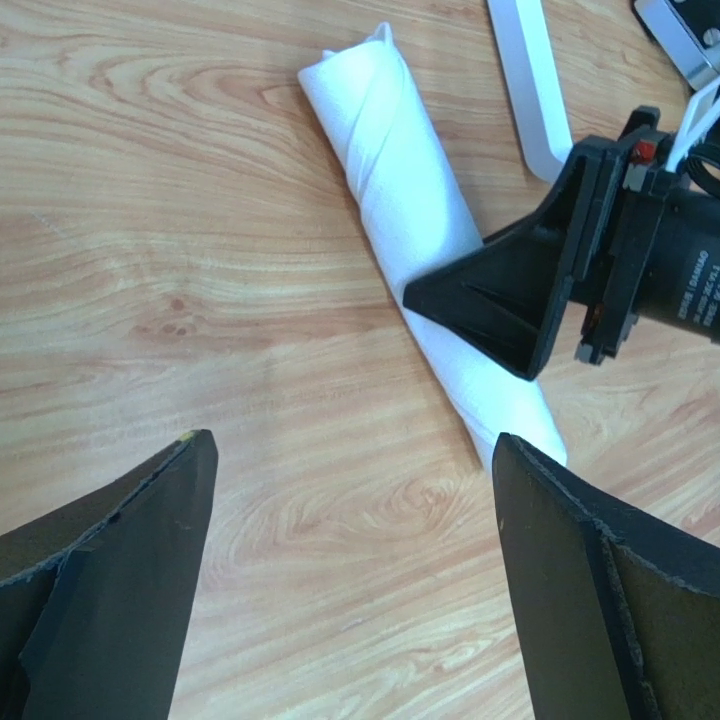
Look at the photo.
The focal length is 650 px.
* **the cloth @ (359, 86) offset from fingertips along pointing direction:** 20.7 cm
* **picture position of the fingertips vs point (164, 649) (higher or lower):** higher
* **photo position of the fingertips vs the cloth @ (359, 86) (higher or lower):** lower
